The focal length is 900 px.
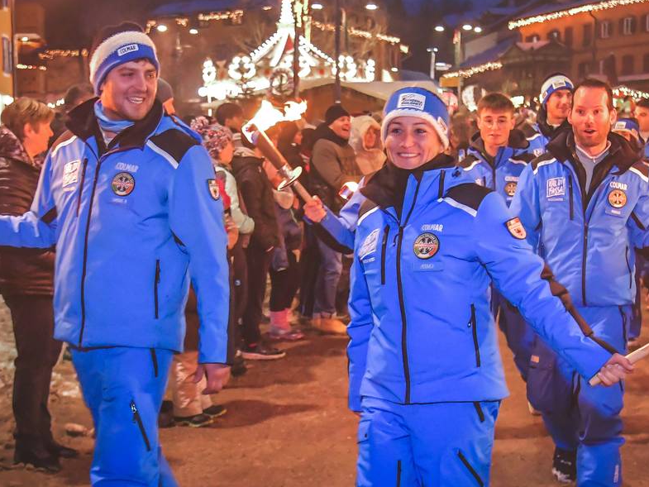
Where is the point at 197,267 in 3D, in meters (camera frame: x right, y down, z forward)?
(-0.52, 0.10, 3.78)

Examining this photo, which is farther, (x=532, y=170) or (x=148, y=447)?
(x=532, y=170)

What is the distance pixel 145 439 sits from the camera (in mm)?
3723

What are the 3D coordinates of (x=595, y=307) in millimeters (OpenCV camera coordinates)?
(1533, 366, 4995)

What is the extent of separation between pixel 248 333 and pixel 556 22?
6693 centimetres

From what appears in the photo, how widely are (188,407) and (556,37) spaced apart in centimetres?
6800

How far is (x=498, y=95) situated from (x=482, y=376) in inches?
176

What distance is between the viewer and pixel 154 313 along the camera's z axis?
12.2ft

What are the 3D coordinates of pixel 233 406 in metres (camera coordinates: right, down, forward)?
(-0.74, 1.34, 7.56)

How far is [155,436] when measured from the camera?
3.78 meters

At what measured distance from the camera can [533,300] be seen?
3.48 metres

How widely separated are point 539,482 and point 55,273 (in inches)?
127

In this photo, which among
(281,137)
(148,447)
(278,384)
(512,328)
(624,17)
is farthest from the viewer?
(624,17)

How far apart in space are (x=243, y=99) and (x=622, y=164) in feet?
60.9

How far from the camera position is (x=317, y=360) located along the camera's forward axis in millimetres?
9084

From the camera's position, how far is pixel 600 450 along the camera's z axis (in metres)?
4.85

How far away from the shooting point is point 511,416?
697cm

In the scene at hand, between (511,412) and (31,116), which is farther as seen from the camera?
(511,412)

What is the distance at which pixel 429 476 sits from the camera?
3404 millimetres

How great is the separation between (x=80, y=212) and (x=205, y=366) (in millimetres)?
836

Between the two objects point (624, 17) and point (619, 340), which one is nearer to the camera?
point (619, 340)

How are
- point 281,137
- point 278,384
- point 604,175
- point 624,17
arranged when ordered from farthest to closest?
point 624,17
point 281,137
point 278,384
point 604,175

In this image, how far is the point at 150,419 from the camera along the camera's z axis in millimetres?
3758
